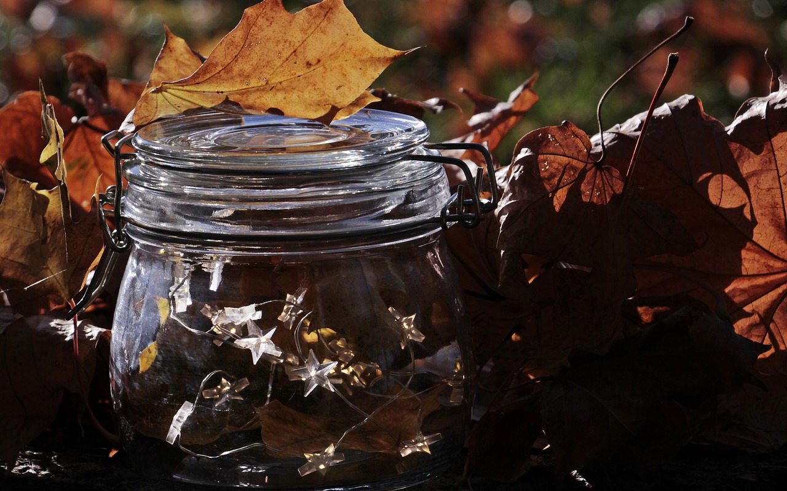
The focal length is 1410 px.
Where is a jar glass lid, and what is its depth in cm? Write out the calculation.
Location: (278, 142)
Opposite edges: (132, 145), (427, 137)
Size in pixels = √((427 - 132)² + (145 - 137)²) = 295 px
Real size ≈ 9.4 cm
Depth = focal length × real size / size in pixels = 1410 × 9.4 / 295 = 44.9 cm
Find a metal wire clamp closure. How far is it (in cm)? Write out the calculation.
Location: (122, 238)
Opposite edges: (103, 226), (494, 179)
Size in pixels = √((494 - 103)² + (226 - 179)²) = 394 px
Real size ≈ 12.9 cm
Depth = focal length × real size / size in pixels = 1410 × 12.9 / 394 = 46.2 cm
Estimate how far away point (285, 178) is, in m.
0.421
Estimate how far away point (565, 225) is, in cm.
45.5
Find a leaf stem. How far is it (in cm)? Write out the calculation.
Location: (627, 72)
Opposite edges: (599, 163), (687, 16)
Size in pixels = √((687 - 599)² + (163 - 16)²) = 171 px
Real size ≈ 5.3 cm
Depth = focal length × real size / size in pixels = 1410 × 5.3 / 171 = 43.7 cm
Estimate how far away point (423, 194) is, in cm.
45.1
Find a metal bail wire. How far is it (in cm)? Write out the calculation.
Location: (111, 235)
Opposite edges: (73, 317), (123, 134)
Size in pixels = √((123 - 73)² + (317 - 134)²) = 190 px
Real size ≈ 6.2 cm
Depth = focal length × real size / size in pixels = 1410 × 6.2 / 190 = 46.0 cm
